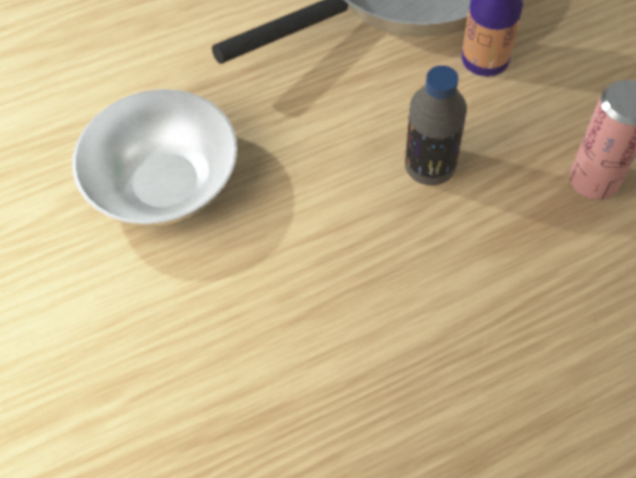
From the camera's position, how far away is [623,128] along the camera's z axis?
0.721 m

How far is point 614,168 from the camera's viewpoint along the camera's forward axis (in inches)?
30.48

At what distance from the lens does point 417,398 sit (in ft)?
2.408

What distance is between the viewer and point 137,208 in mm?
841

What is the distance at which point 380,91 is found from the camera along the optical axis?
0.912 m

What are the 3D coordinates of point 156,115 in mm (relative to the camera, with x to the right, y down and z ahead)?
(-171, -132, 871)

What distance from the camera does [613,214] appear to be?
82.0cm

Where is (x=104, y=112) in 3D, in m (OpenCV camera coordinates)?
(-0.219, -0.130, 0.847)

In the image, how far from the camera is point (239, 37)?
864 millimetres

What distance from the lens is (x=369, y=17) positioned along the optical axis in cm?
91.9

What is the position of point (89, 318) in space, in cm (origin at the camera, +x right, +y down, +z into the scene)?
(-21.9, 7.6, 78.9)

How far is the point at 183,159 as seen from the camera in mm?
871

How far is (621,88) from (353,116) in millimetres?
290
